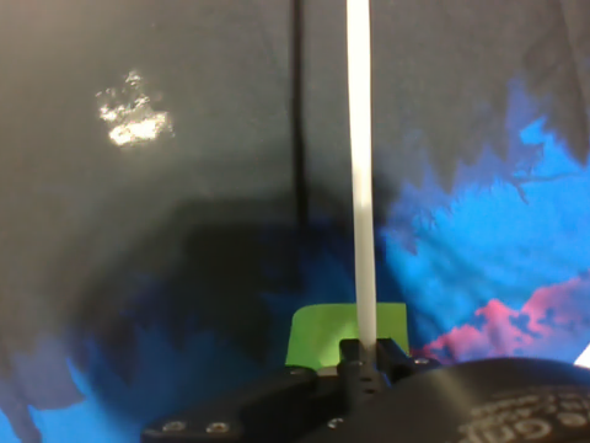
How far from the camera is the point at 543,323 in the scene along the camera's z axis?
43.5 centimetres

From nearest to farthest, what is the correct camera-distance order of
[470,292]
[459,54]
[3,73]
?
[3,73], [459,54], [470,292]

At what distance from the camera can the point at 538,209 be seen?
0.421m

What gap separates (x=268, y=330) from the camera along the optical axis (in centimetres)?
38.5

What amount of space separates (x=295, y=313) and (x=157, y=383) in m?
0.104

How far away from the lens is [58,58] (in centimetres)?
33.3

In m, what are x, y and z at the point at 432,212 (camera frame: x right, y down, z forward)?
(0.098, -0.007, 0.402)

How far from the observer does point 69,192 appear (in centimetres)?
34.4

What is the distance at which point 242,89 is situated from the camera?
0.360 metres

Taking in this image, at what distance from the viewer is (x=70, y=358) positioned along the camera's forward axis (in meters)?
0.358

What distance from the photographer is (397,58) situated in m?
0.381

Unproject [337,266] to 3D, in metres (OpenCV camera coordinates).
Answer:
(0.030, 0.031, 0.390)

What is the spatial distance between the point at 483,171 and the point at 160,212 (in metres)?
0.231

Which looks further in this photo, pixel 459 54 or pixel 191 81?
pixel 459 54

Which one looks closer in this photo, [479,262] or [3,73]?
[3,73]

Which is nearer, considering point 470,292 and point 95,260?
point 95,260

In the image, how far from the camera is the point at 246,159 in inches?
14.42

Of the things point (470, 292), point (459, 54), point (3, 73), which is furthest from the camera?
point (470, 292)

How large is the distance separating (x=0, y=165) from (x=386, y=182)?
250 mm

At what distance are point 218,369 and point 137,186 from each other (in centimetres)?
13.6

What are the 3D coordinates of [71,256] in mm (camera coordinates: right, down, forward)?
(-142, 22, 350)

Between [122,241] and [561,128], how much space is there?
0.323 m

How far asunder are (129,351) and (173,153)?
13.4 centimetres
